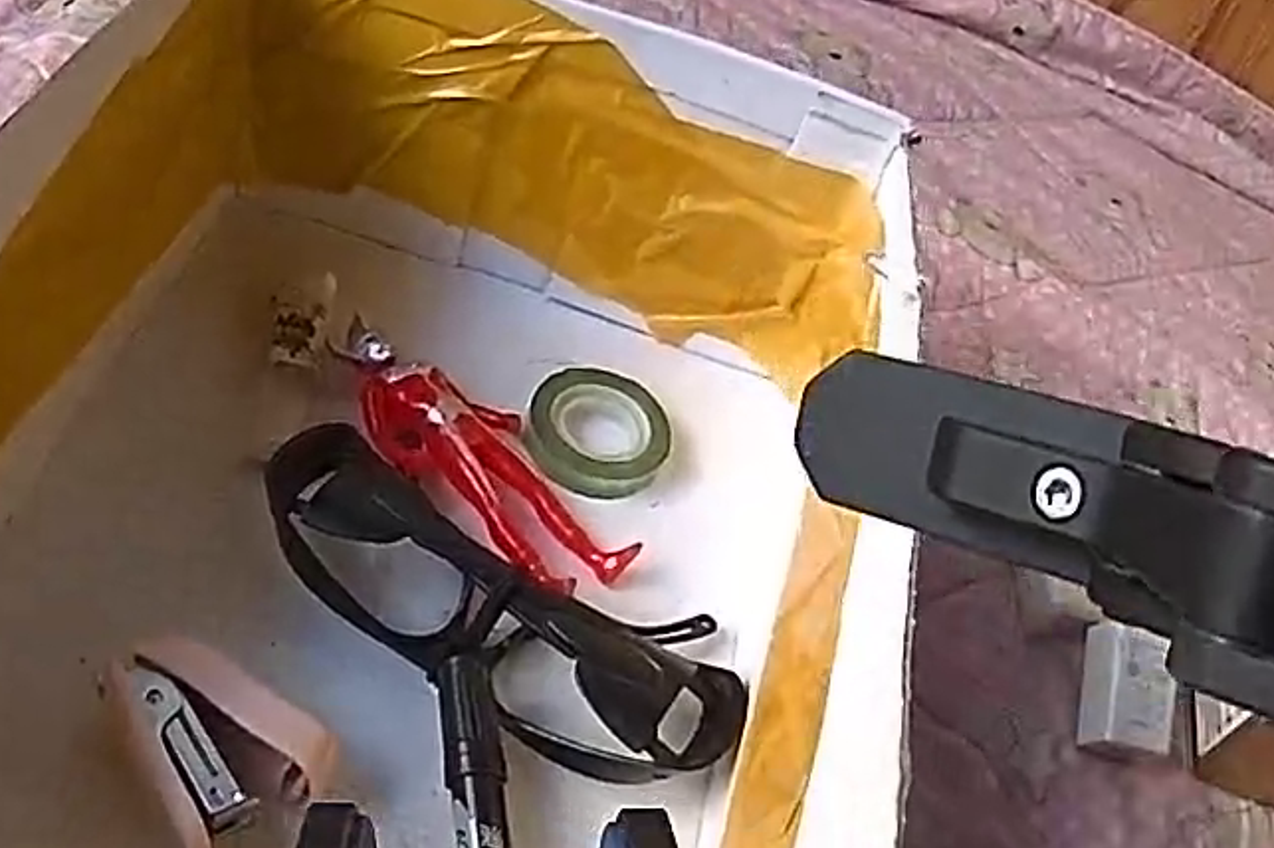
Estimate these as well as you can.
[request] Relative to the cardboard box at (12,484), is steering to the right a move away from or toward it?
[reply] away from
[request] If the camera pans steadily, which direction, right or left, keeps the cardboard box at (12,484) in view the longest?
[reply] left
